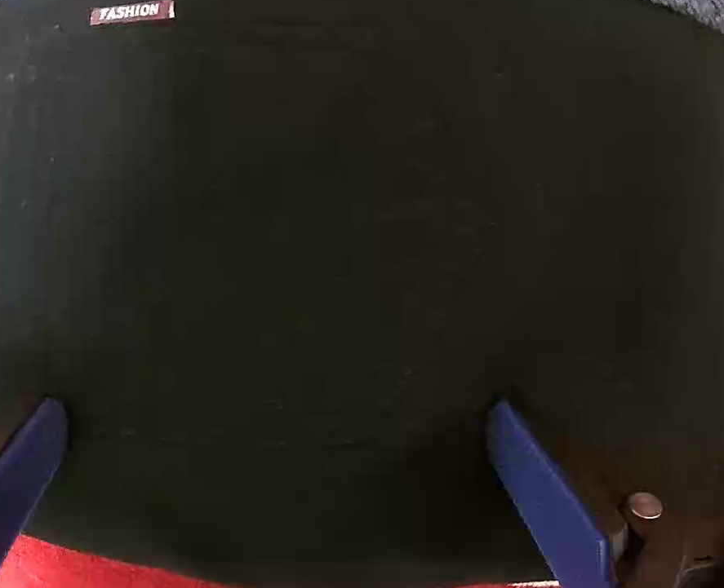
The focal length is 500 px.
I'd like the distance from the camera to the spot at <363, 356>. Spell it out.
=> Eleven centimetres.
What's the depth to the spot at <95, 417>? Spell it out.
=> Ten centimetres.
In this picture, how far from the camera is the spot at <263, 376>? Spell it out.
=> Eleven centimetres.
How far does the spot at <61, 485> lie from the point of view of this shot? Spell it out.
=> Ten centimetres.
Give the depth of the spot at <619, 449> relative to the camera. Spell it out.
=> Eleven centimetres.
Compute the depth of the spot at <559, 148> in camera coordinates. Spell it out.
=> Eleven centimetres.
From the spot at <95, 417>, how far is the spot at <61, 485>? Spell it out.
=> Two centimetres.
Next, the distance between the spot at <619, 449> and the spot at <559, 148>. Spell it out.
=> Seven centimetres.
